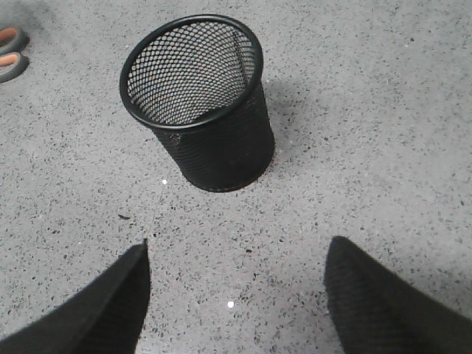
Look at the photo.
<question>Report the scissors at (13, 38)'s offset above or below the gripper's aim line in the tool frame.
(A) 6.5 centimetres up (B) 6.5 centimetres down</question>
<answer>A</answer>
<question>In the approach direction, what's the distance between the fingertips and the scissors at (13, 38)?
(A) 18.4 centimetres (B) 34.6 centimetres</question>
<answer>B</answer>
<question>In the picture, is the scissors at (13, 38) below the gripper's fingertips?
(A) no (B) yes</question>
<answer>A</answer>
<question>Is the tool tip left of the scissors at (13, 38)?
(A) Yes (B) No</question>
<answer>B</answer>
